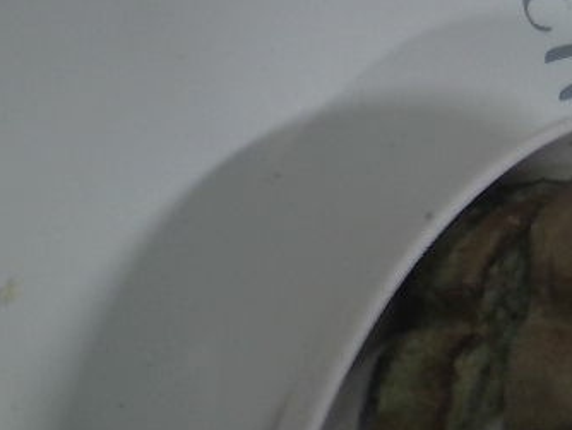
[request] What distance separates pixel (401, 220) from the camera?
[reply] Estimated at 19.7 cm.
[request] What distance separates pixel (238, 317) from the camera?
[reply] Estimated at 17.2 cm.
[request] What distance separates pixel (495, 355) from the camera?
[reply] Estimated at 15.7 cm.
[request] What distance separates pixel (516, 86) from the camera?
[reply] Estimated at 21.8 cm.
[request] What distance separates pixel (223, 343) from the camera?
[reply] Estimated at 17.0 cm.
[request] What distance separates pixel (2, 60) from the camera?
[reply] Estimated at 14.3 cm.
